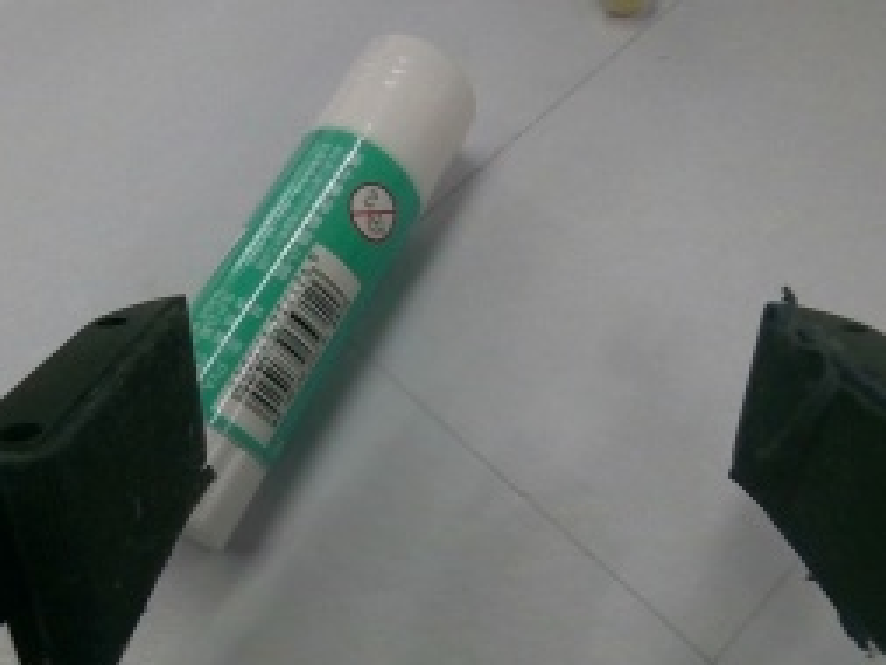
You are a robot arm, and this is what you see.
The real width of the green glue stick is roughly 2cm.
The camera sees the green glue stick at a depth of 12cm.
